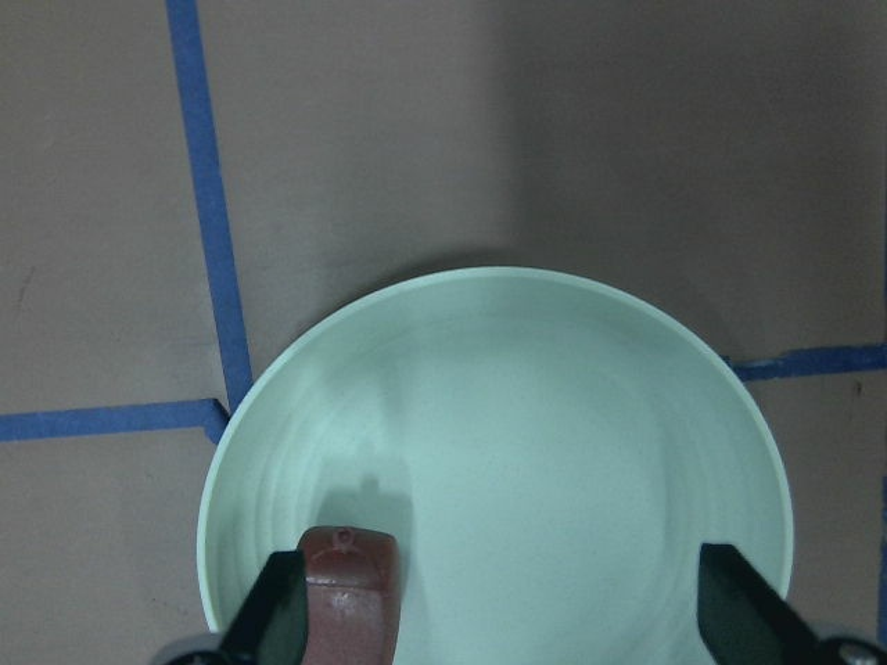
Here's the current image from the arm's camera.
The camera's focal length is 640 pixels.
Q1. pointing line of jaws within 0.01 meters of the plate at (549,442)
A1. No.

Q2. Tell me how far into the scene the plate sits, measured from the camera. Tell me briefly.
A2. Around 0.230 meters.

